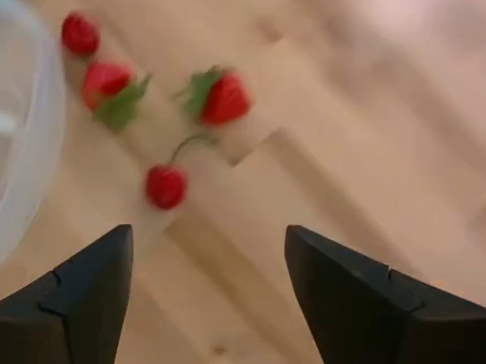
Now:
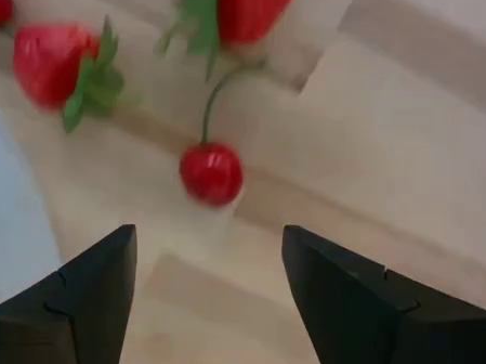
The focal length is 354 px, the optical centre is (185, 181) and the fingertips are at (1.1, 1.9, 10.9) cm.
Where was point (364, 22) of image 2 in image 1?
[278, 146]
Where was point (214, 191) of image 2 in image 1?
[165, 193]
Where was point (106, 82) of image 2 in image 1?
[125, 111]
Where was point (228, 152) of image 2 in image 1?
[180, 177]
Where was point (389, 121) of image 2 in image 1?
[278, 207]
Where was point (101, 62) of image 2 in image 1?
[123, 96]
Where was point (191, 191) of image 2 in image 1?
[147, 192]
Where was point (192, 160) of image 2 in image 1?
[158, 168]
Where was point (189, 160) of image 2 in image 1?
[156, 172]
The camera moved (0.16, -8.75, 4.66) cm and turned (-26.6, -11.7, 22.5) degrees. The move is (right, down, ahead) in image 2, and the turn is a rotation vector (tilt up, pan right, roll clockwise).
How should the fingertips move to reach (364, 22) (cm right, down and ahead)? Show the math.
Same point in image 1: (278, 146)
Lens distortion: small
With the camera's turn undone = (278, 146) rotated by (26.6, 11.7, -22.5) degrees = (324, -114)
Disparity in y = -114 - 22 = -136 px
Pixels from centre = -114 - 181 = -295 px
Depth = (focal length · move down - pixels from centre · move ahead) / disparity = (354 · (-8.75) - (-295) · 4.66) / (-136) = (-3097.5 - (-1374.7)) / (-136) = -1722.8 / (-136) = 12.7 cm
Right of the camera = (x - centre x) · depth / focal length = (364 - 185) · 12.7 / 354 = 6.4 cm
Down from the camera = (y - centre y) · depth / focal length = (22 - 181) · 12.7 / 354 = -5.7 cm
From the fingertips = (right, down, depth) - fingertips = (6.4, -5.7, 12.7) - (1.1, 1.9, 10.9) = (5.3, -7.6, 1.8) cm
If I closed now, would that point be between the fingertips? no
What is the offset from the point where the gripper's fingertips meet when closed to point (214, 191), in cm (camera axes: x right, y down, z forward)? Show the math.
Same point in image 1: (165, 193)
Lens distortion: small
With the camera's turn undone = (165, 193) rotated by (26.6, 11.7, -22.5) degrees = (211, 14)
Disparity in y = 14 - 191 = -177 px
Pixels from centre = 14 - 181 = -167 px
Depth = (focal length · move down - pixels from centre · move ahead) / disparity = (354 · (-8.75) - (-167) · 4.66) / (-177) = (-3097.5 - (-778.22)) / (-177) = -2319.28 / (-177) = 13.1 cm
Right of the camera = (x - centre x) · depth / focal length = (214 - 185) · 13.1 / 354 = 1.1 cm
Down from the camera = (y - centre y) · depth / focal length = (191 - 181) · 13.1 / 354 = 0.4 cm
From the fingertips = (right, down, depth) - fingertips = (1.1, 0.4, 13.1) - (1.1, 1.9, 10.9) = (0.0, -1.5, 2.2) cm
If I closed now, would that point be between the fingertips? no
